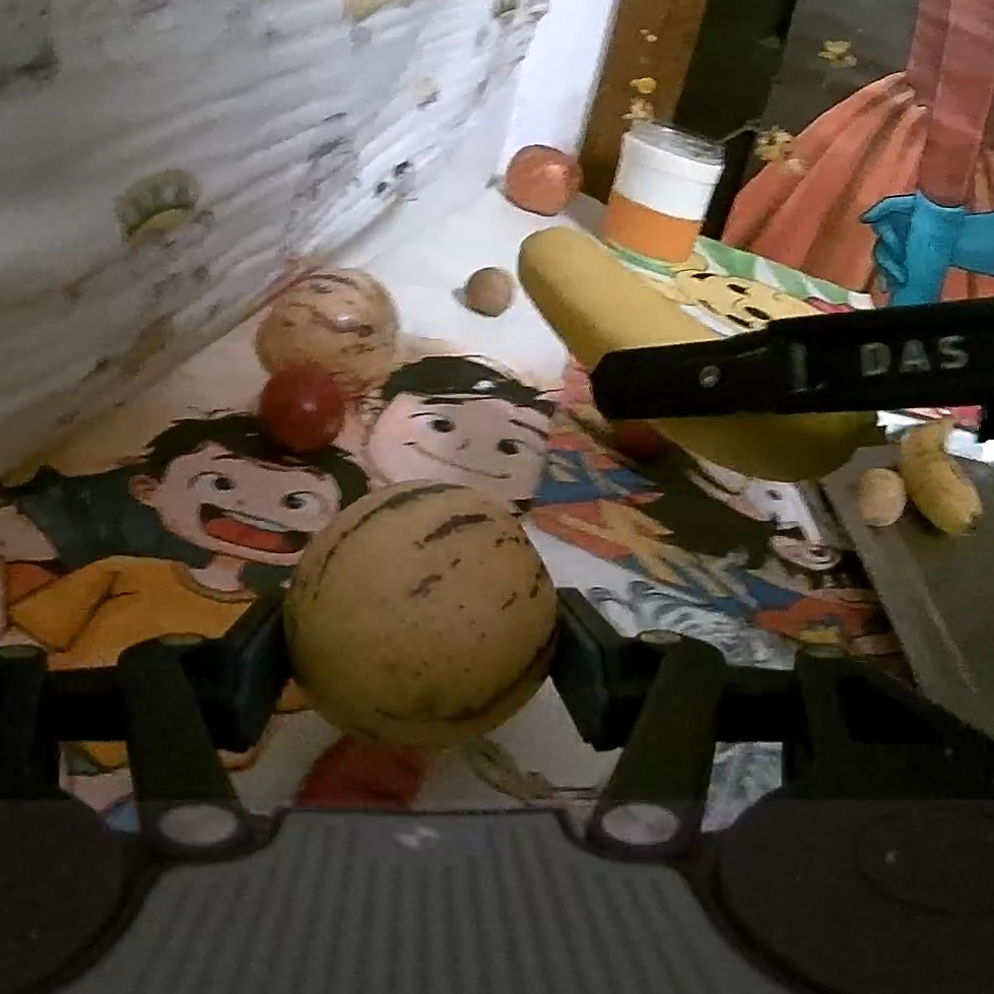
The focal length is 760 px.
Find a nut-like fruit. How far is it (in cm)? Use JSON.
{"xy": [882, 495], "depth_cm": 29.8}
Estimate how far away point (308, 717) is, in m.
0.169
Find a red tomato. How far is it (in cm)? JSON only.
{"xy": [302, 407], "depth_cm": 25.1}
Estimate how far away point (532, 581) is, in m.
0.125
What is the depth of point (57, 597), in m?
0.175
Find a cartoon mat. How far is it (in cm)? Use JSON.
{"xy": [168, 520], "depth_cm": 21.5}
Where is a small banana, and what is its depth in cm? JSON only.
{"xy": [939, 478], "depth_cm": 30.7}
